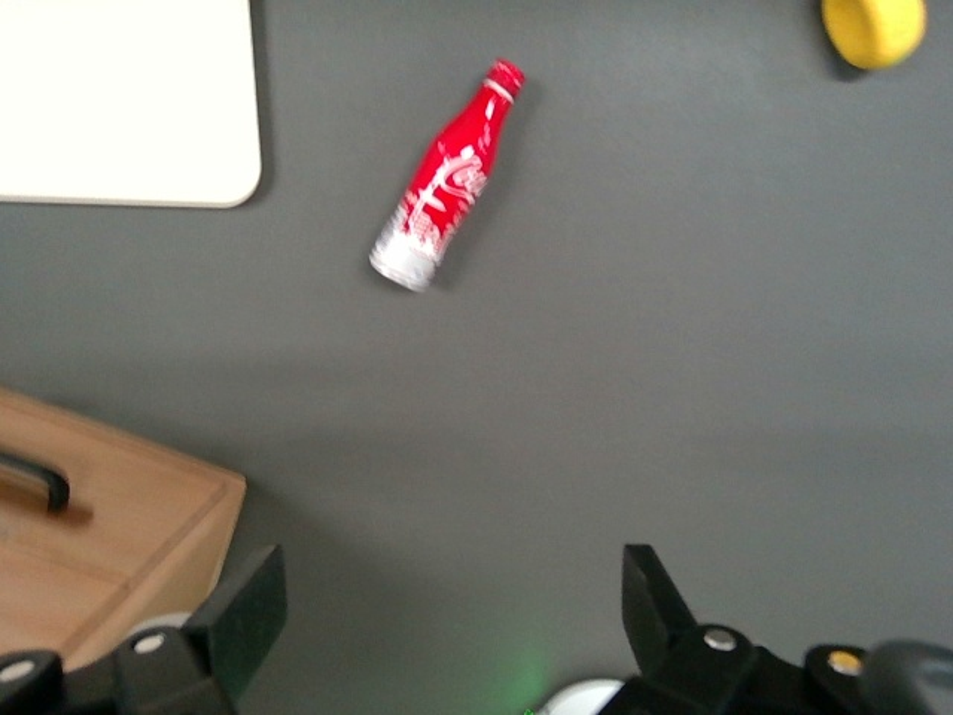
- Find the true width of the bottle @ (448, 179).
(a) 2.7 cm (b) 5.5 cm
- (b) 5.5 cm
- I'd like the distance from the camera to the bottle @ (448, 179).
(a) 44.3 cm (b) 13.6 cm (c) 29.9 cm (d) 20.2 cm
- (a) 44.3 cm
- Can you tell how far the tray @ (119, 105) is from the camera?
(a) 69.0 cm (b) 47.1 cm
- (b) 47.1 cm
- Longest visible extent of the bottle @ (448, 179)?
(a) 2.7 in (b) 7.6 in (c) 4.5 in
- (b) 7.6 in
